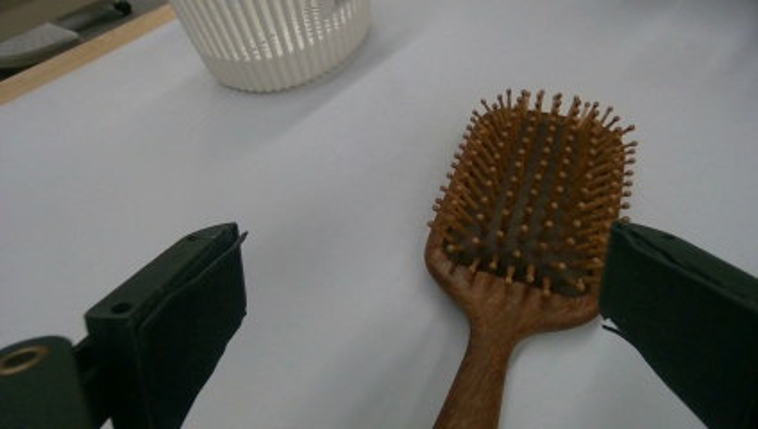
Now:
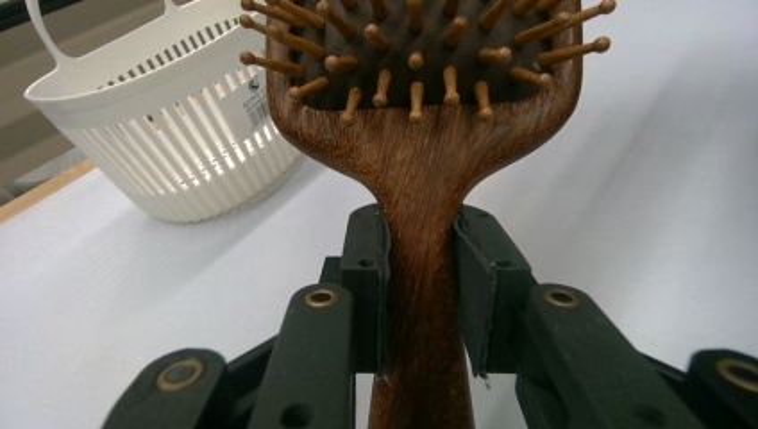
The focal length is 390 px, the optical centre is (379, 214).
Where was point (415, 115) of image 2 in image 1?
moved
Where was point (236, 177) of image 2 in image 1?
[312, 55]
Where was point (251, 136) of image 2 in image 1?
[330, 16]
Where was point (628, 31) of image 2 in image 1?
out of view
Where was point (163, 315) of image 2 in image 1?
[250, 165]
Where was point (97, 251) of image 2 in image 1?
[166, 109]
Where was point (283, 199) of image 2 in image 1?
[347, 82]
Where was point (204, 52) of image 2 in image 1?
out of view
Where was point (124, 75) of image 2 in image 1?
out of view
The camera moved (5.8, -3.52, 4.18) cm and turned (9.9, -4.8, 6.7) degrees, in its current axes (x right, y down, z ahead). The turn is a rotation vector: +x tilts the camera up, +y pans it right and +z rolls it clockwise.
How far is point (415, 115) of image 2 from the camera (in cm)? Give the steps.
In image 1: it moved, so can't triangulate
Estimated depth ≈ 7.1 cm
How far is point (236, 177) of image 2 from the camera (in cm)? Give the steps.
In image 1: (312, 55)
Lens distortion: small
With the camera's turn undone = (312, 55) rotated by (-9.9, 4.8, -6.7) degrees = (335, 137)
Parallax in x = 335 - 236 = 99 px
Pixels from centre = 335 - 379 = -44 px
Depth = (focal length × move right - pixels from centre × move ahead) / parallax = (390 × 5.8 - (-44) × 4.18) / 99 = (2262 - (-183.92)) / 99 = 2445.92 / 99 = 24.7 cm
